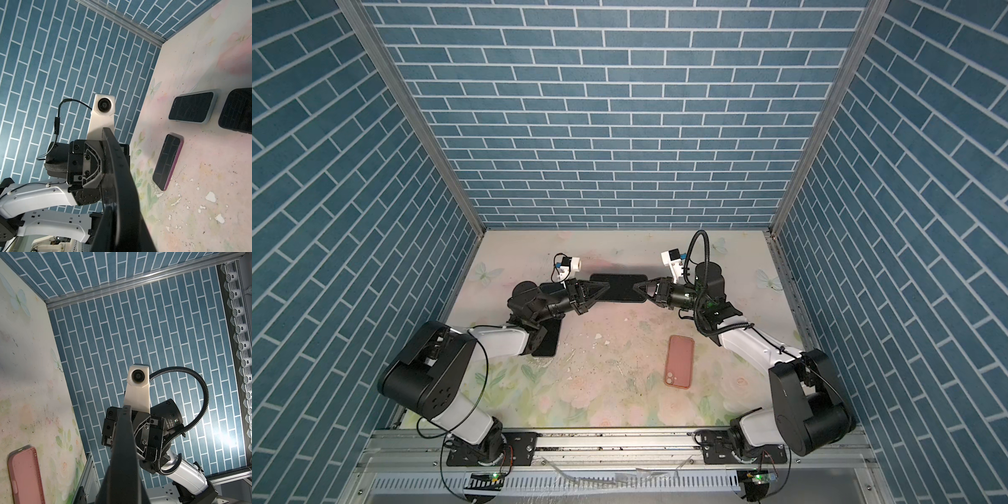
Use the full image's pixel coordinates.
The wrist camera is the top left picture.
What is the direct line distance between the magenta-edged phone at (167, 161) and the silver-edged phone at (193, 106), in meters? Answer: 0.156 meters.
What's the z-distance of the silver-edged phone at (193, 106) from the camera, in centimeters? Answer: 36.8 centimeters.
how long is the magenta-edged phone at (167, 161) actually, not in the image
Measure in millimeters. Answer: 153 millimeters.
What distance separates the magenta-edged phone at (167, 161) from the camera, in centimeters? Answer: 40.8 centimeters.
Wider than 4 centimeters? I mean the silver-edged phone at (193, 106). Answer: Yes.
